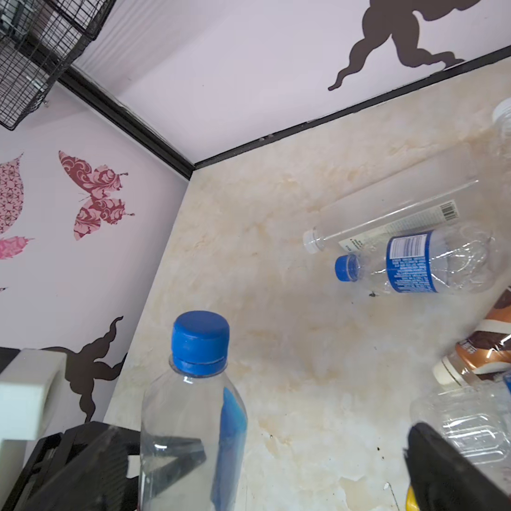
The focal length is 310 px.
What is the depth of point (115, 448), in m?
0.089
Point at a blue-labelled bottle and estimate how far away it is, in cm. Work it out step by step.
Pixel: (193, 406)
Opposite edges: (141, 429), (246, 434)
Size in pixels = sqrt((246 - 141)**2 + (434 - 429)**2) = 105 px
Actual size ~ 5.5 cm
Depth = focal length * actual size / size in pixels = 310 * 5.5 / 105 = 16.2 cm
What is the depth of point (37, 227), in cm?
62.9
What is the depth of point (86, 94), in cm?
67.5
